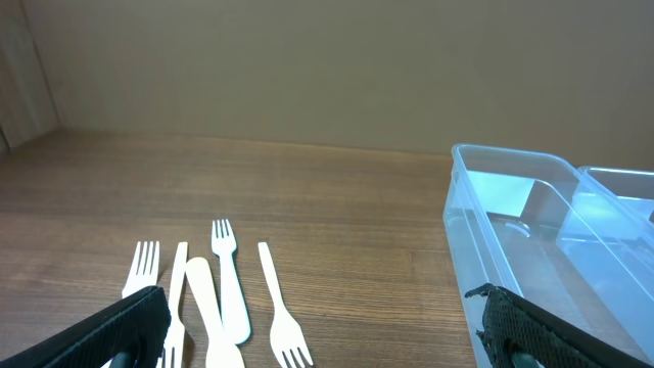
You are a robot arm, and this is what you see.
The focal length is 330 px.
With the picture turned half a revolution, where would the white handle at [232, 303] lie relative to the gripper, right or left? right
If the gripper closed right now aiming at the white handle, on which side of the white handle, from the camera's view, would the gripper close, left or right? right
